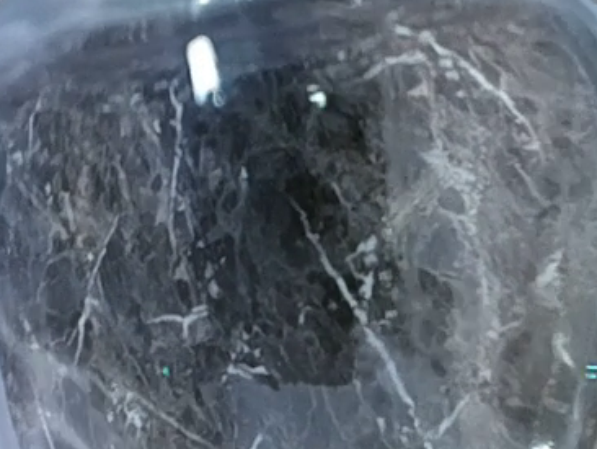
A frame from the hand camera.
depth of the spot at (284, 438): 0.38 metres.
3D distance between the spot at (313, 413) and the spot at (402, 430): 0.06 metres.
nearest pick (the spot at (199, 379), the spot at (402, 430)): The spot at (402, 430).
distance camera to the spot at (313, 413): 0.37 metres.
